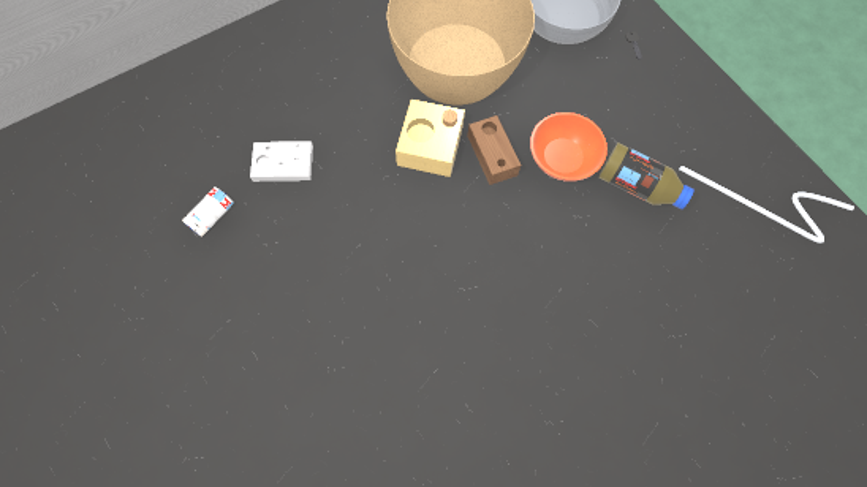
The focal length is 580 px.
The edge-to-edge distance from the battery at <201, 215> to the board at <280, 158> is 3.9 cm.
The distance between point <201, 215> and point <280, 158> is 12.9 cm.
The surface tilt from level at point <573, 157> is 1°.
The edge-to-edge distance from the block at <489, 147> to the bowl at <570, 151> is 2.1 cm.
